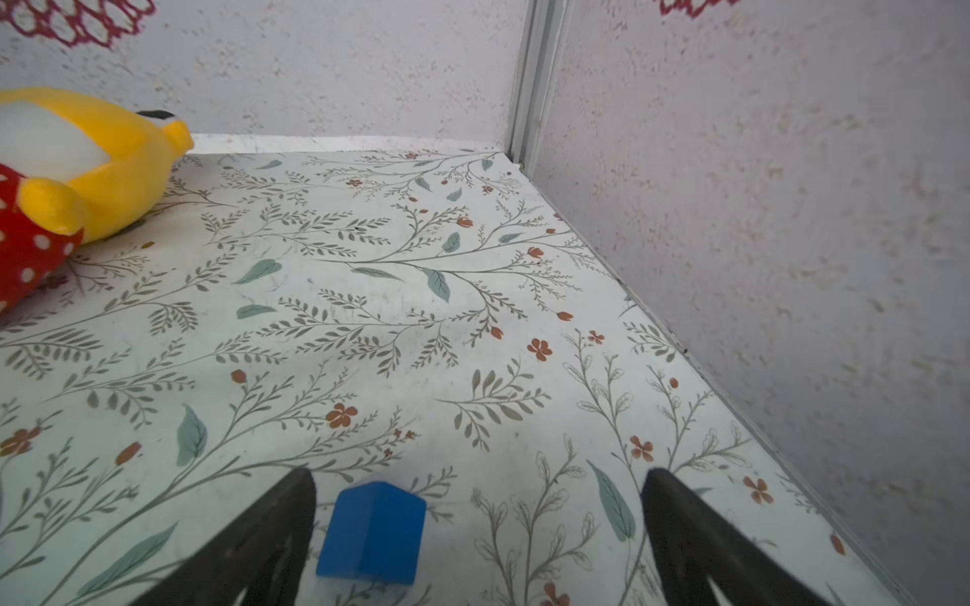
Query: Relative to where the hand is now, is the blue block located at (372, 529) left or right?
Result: For the blue block located at (372, 529), it's left.
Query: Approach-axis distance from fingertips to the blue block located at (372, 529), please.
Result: Approximately 0.8 inches.
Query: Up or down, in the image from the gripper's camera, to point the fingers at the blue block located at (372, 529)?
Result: That's a move down.
